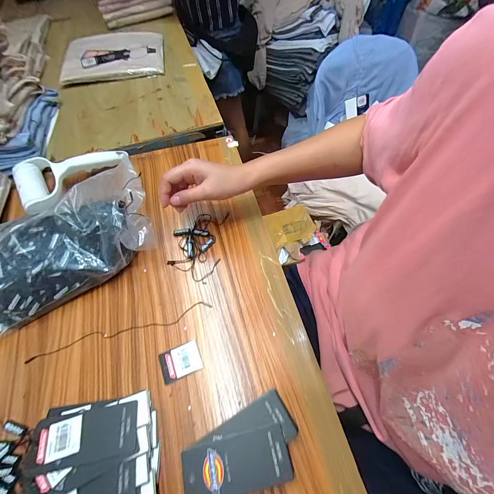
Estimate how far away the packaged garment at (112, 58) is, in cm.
66.7
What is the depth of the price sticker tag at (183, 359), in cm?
32.5
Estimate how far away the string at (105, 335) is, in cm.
34.4
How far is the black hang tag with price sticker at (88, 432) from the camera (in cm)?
28.0
